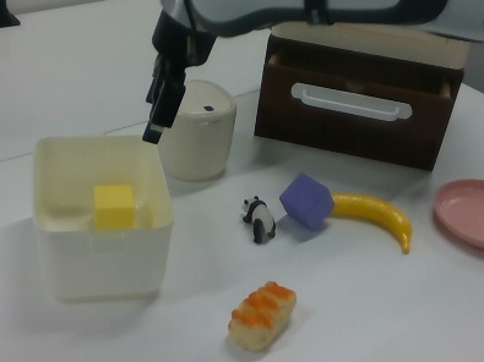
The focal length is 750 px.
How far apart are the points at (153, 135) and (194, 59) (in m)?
0.112
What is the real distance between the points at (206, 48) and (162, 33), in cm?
5.6
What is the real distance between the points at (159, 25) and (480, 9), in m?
0.393
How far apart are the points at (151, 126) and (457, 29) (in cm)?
40.8
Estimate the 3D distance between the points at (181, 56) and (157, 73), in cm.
4.8
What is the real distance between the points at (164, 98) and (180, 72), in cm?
4.1
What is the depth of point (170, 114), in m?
0.909
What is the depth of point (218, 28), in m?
0.745
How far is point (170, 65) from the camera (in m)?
0.909
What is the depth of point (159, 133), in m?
0.955
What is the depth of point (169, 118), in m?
0.911
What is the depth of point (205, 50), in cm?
90.6
